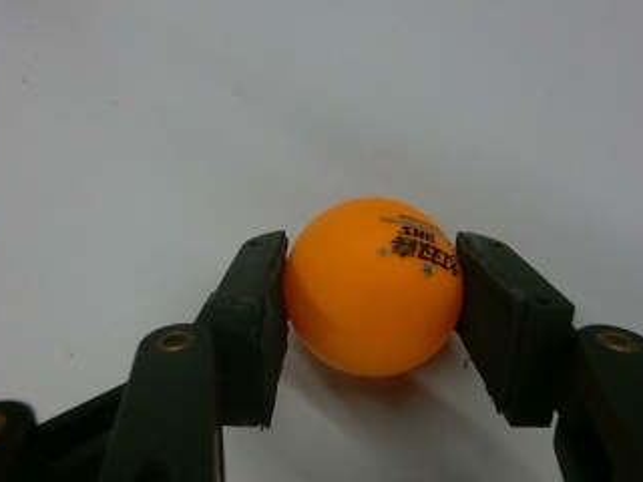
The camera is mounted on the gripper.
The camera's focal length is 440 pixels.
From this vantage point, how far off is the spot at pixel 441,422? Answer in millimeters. Around 104 millimeters.
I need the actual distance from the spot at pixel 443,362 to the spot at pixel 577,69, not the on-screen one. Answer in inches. Approximately 4.5 inches.
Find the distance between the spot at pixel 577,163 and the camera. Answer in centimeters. The spot at pixel 577,163 sits about 13.2 centimeters away.
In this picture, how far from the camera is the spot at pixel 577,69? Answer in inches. The spot at pixel 577,69 sits about 5.8 inches away.
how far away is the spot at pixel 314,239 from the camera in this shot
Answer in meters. Somewhere near 0.079 meters.
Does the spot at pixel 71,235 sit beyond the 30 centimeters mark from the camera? No.
